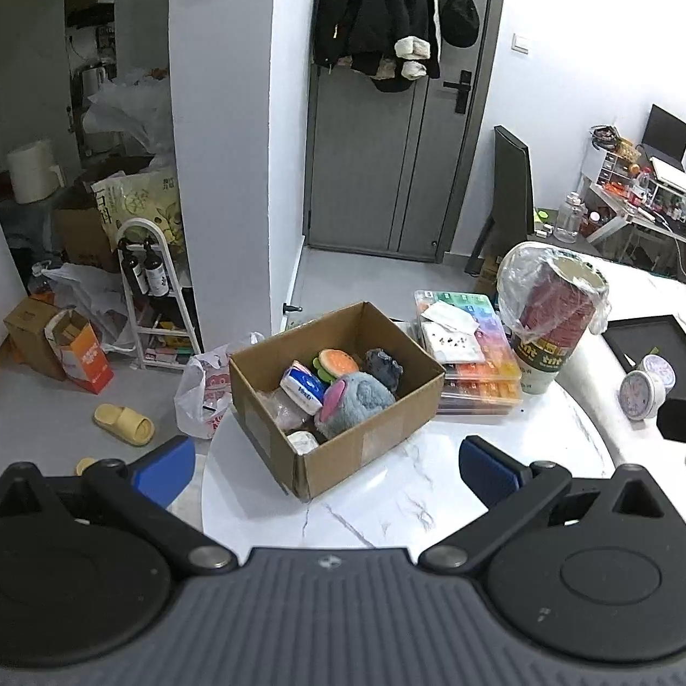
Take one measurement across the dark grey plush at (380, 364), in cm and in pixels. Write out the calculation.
Actual size ≈ 6.3 cm
Edge pixels: (365, 352), (400, 382)
Size in the image = √((400 - 365)² + (382 - 352)²) = 46 px
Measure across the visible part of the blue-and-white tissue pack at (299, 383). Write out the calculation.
Actual size ≈ 5.7 cm
Edge pixels: (285, 370), (322, 405)
Size in the image = √((322 - 285)² + (405 - 370)²) = 51 px
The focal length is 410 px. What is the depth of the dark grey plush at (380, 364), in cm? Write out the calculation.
Distance = focal length × actual size / size in the image = 410 × 6.3 / 46 = 56.2 cm
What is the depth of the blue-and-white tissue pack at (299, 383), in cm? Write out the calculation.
Distance = focal length × actual size / size in the image = 410 × 5.7 / 51 = 45.8 cm
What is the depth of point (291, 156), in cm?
130.4
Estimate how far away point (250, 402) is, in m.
0.427
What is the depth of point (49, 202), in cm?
136.5
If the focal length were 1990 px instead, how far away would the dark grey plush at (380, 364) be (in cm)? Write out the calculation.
Distance = focal length × actual size / size in the image = 1990 × 6.3 / 46 = 272.5 cm
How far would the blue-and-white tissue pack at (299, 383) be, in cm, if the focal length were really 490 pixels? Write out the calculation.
Distance = focal length × actual size / size in the image = 490 × 5.7 / 51 = 54.8 cm
